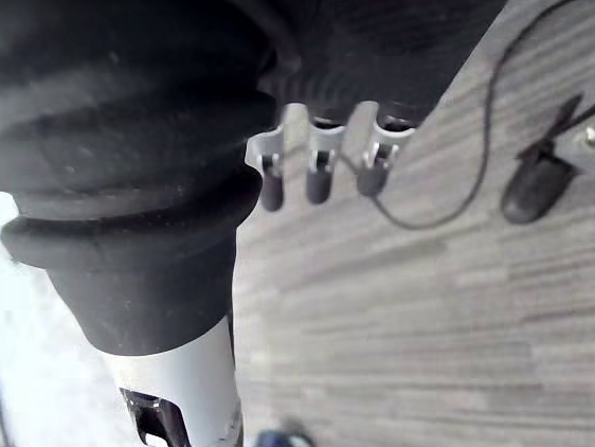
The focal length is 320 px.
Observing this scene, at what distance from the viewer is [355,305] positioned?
695mm

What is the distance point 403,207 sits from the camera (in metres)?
0.610

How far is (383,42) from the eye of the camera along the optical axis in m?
0.075

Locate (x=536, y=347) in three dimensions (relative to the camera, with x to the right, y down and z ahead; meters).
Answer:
(0.388, 0.203, 0.514)

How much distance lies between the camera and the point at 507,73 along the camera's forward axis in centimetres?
49.5

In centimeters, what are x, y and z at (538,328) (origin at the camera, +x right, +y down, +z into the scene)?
(38.8, 17.0, 51.1)

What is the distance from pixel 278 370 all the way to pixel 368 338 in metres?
0.316

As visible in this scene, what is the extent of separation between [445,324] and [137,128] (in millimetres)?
649

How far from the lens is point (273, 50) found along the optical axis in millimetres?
66

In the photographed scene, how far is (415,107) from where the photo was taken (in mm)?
112

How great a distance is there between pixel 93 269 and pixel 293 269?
0.747 meters

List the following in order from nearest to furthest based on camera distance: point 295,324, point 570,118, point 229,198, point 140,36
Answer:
point 140,36 < point 229,198 < point 570,118 < point 295,324

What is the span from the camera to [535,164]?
0.489 meters

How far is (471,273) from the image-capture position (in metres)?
0.557

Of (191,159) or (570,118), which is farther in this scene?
(570,118)

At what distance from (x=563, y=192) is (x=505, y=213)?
7.9cm

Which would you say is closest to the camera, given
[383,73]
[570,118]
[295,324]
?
[383,73]

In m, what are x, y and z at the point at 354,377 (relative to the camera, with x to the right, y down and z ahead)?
(0.130, 0.356, 0.719)

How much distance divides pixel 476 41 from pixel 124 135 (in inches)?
3.78

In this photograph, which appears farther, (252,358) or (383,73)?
(252,358)

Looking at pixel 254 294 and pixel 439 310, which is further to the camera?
pixel 254 294

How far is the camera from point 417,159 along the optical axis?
0.587m

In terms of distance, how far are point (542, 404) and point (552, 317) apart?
15.0 centimetres
